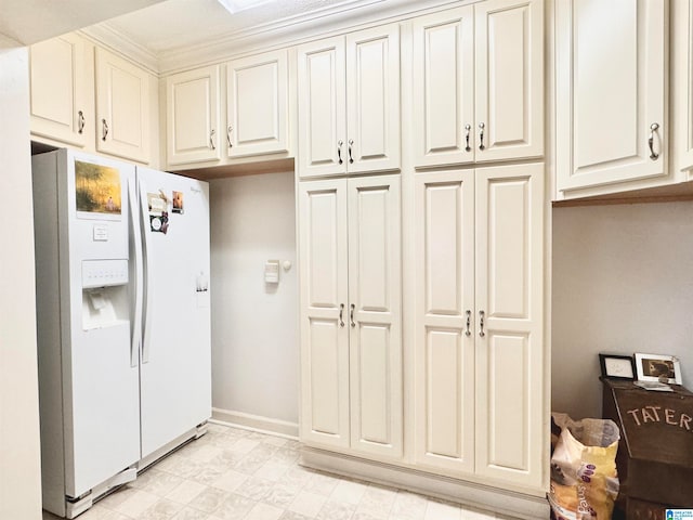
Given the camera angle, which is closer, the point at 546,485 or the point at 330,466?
the point at 546,485

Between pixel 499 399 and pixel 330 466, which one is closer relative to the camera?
pixel 499 399

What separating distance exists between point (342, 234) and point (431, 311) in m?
0.65

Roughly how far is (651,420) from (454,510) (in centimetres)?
102

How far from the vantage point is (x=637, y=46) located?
1.20m

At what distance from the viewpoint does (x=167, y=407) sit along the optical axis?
82.9 inches

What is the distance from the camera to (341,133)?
190 cm

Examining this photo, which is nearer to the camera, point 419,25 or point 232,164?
point 419,25

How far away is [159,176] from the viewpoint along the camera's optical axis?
6.76 ft

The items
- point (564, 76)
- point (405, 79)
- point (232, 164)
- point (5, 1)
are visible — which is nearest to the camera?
point (5, 1)

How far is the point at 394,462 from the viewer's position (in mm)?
1870

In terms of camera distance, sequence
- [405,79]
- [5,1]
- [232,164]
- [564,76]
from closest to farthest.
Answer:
1. [5,1]
2. [564,76]
3. [405,79]
4. [232,164]

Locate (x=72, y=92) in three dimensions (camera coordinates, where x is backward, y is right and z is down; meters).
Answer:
(-1.83, -1.50, -0.91)

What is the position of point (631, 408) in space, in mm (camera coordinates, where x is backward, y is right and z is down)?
(-1546, 1315, 686)

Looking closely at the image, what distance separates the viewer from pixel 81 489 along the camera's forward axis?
1.65 meters

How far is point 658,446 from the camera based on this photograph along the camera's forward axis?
143 centimetres

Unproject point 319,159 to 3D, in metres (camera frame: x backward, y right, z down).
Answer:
(-1.95, -0.15, -0.58)

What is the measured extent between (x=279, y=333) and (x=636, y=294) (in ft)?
7.23

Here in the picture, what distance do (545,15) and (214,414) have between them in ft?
10.9

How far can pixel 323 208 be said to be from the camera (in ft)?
6.41

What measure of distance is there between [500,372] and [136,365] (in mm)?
1983

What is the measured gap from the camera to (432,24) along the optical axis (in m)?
1.71

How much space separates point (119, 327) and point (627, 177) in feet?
8.06
